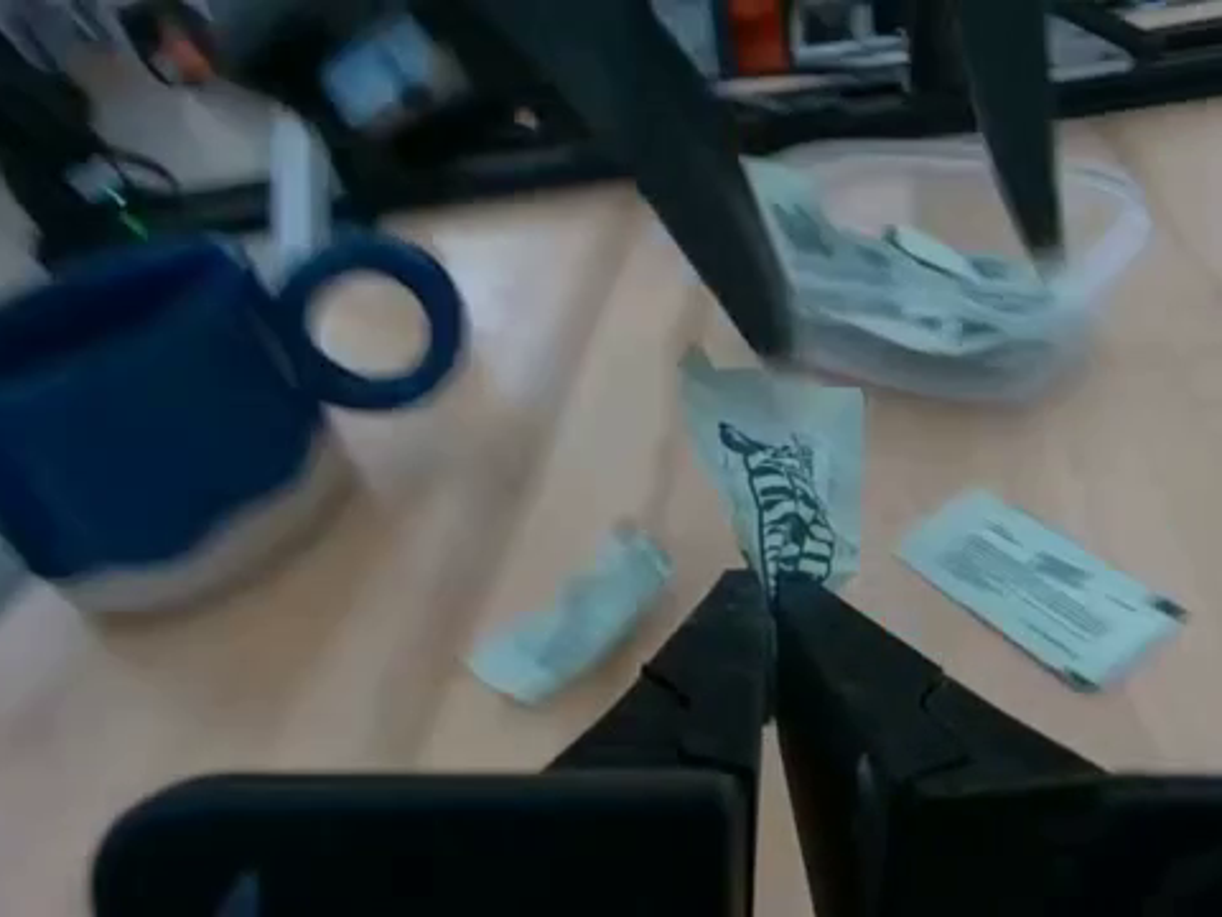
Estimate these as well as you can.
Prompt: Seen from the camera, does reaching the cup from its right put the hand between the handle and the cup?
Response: yes

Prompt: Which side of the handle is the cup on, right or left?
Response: left

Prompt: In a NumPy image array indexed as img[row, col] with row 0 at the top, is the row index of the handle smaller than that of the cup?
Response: yes

